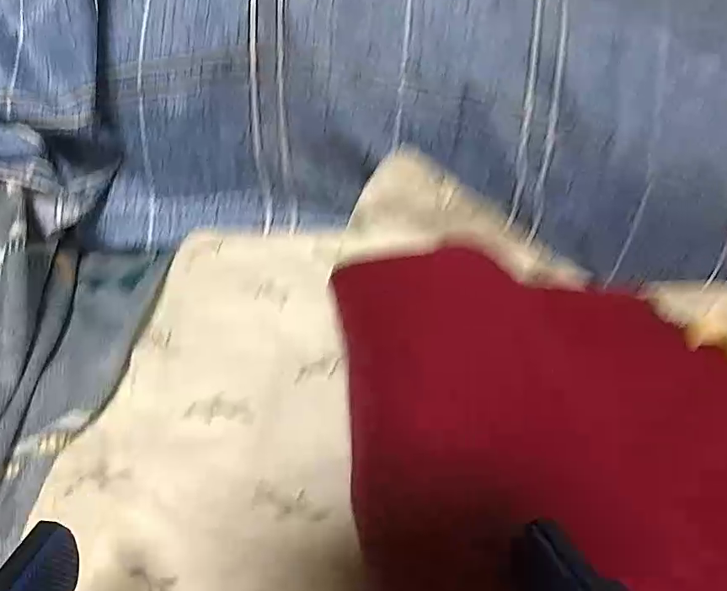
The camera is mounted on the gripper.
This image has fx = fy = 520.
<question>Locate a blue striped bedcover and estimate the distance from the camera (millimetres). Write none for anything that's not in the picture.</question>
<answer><407, 34>, 212 mm</answer>
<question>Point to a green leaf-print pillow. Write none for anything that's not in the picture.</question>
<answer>none</answer>
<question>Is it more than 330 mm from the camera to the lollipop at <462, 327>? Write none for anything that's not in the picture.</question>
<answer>none</answer>
